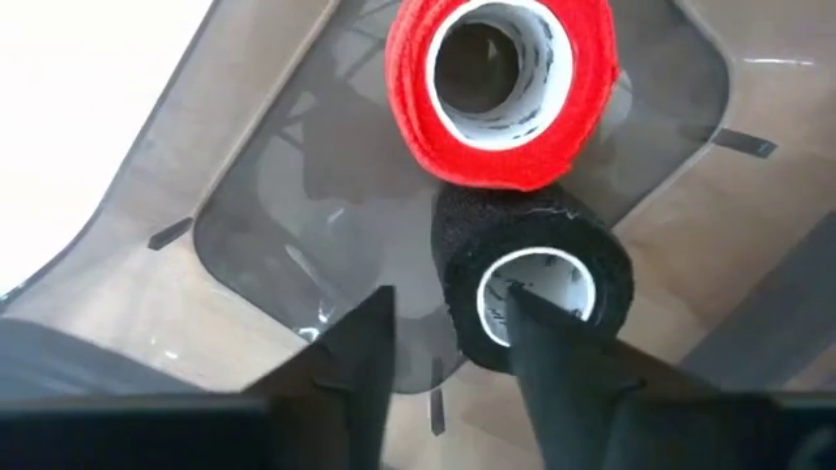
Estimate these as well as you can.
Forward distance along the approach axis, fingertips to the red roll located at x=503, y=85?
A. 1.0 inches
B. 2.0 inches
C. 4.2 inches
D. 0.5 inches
B
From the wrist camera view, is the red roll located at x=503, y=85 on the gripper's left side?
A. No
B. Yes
A
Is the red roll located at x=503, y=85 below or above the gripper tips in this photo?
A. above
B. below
A
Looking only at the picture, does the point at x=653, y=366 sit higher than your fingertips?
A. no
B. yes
A
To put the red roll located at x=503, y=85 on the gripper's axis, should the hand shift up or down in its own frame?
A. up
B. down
A
